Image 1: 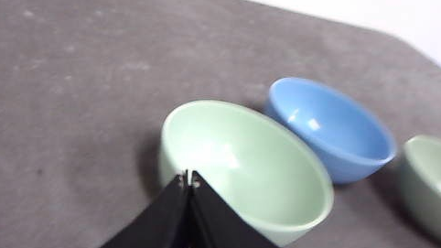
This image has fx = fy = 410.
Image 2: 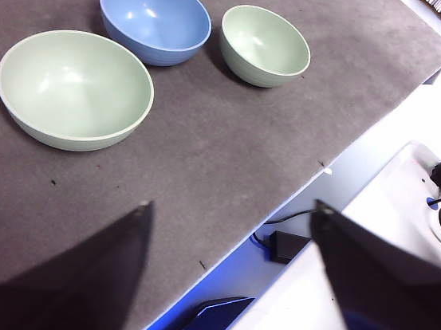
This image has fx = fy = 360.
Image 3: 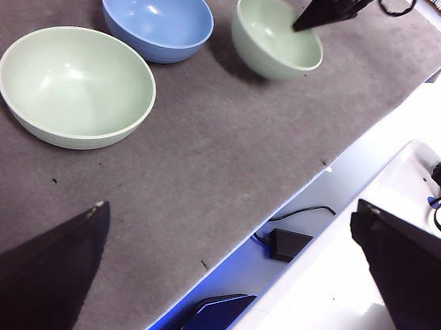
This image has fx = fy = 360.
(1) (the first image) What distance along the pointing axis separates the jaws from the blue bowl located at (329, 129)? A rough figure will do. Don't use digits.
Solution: Thirty-three centimetres
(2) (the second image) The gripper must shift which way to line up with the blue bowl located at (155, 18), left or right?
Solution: Left
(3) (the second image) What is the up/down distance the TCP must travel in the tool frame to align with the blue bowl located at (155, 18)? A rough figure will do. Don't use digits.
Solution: Up five centimetres
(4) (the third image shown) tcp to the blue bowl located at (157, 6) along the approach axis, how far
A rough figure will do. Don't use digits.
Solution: Forty-two centimetres
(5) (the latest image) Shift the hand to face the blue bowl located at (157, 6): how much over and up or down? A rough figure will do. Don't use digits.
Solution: Left ten centimetres, then up seven centimetres
